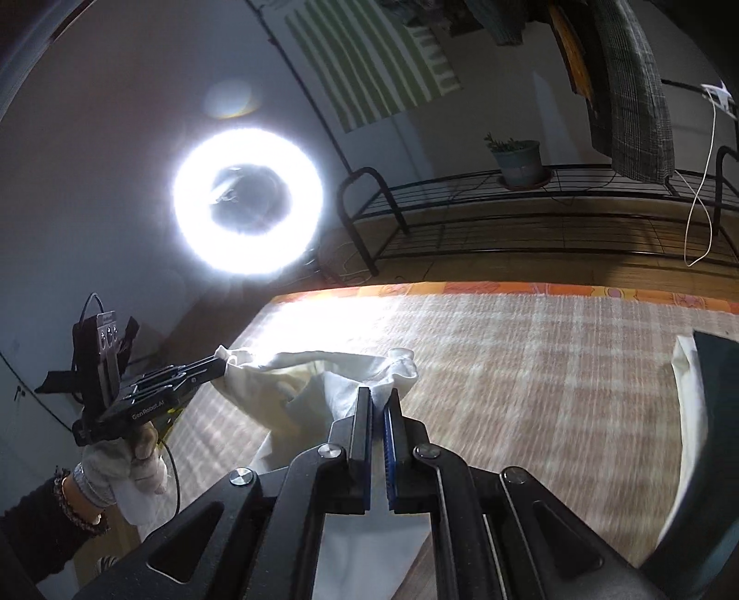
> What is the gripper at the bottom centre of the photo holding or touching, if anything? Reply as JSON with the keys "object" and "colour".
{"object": "cloth", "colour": "white"}
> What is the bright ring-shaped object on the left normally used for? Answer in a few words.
Providing light
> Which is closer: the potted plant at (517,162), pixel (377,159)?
The potted plant at (517,162) sits closer.
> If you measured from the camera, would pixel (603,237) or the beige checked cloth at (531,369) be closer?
the beige checked cloth at (531,369)
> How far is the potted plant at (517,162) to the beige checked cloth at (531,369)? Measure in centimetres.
Around 65.0 centimetres.
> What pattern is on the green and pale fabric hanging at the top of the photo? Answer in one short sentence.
It has a pattern of stripes.
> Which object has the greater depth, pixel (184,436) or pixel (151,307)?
Pixel (151,307), by depth.
